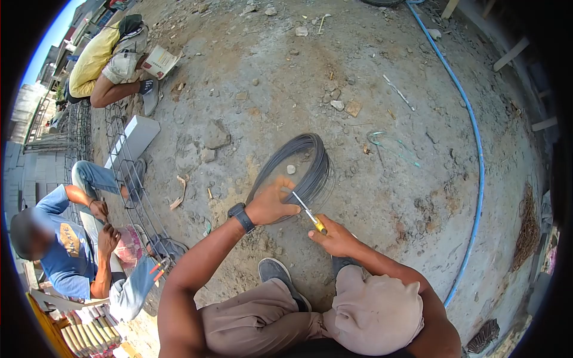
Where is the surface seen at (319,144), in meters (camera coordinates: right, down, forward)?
(0.089, -0.105, 0.487)

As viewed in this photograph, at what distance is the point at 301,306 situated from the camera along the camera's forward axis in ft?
1.738

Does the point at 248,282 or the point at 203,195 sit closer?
the point at 248,282

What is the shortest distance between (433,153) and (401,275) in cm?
54.6

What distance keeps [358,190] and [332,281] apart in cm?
34.3

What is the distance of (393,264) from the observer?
343mm

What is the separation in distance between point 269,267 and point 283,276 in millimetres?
60

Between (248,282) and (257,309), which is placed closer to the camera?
(257,309)

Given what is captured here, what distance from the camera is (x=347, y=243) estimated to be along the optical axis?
14.92 inches

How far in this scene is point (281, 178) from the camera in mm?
441

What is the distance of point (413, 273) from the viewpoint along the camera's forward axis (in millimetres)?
308

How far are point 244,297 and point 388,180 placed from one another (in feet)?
1.970

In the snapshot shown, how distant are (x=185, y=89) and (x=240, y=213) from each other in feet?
3.010

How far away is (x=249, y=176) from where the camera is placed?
0.722m

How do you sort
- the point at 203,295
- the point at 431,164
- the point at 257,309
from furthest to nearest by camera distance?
1. the point at 203,295
2. the point at 431,164
3. the point at 257,309

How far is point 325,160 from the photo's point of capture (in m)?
0.481

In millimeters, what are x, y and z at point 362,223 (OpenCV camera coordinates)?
(268, 143, 601)

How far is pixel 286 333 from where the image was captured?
12.60 inches

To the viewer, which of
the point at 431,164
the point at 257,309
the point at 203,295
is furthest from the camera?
the point at 203,295

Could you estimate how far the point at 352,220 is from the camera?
608mm

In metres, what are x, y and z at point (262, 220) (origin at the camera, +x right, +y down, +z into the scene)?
(-0.052, 0.081, 0.389)

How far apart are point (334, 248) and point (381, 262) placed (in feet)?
0.389

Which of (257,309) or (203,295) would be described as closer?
(257,309)
